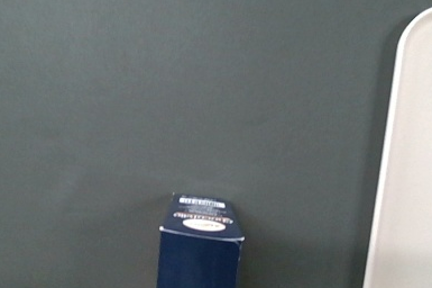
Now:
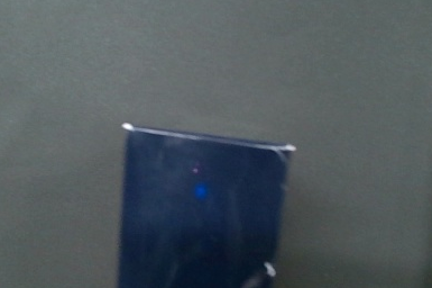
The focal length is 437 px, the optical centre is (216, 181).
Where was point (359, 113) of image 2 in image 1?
[304, 179]
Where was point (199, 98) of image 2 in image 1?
[196, 168]
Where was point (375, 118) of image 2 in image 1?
[314, 182]
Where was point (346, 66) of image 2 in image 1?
[295, 148]
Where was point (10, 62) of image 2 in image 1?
[70, 143]
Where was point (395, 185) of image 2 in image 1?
[327, 226]
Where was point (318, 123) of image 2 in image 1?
[276, 185]
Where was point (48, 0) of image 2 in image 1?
[96, 102]
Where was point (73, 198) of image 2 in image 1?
[111, 234]
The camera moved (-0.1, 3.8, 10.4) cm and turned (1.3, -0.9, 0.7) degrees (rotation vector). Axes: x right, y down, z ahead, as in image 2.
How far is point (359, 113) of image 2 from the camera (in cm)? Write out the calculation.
Same point in image 1: (304, 179)
Lens distortion: small
Corrected for the turn = (304, 179) rotated by (-1.3, 0.9, -0.7) degrees = (311, 188)
Parallax in y = 188 - 113 = 75 px
Pixels from centre = 188 - 181 = 7 px
Depth = (focal length * move down - pixels from centre * move ahead) / parallax = (437 * 3.8 - 7 * 10.4) / 75 = (1660.6 - 72.8) / 75 = 1587.8 / 75 = 21.2 cm
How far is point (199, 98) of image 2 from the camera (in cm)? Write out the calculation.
Same point in image 1: (196, 168)
Lens distortion: small
Corrected for the turn = (196, 168) rotated by (-1.3, 0.9, -0.7) degrees = (203, 178)
Parallax in y = 178 - 98 = 80 px
Pixels from centre = 178 - 181 = -3 px
Depth = (focal length * move down - pixels from centre * move ahead) / parallax = (437 * 3.8 - (-3) * 10.4) / 80 = (1660.6 - (-31.2)) / 80 = 1691.8 / 80 = 21.1 cm
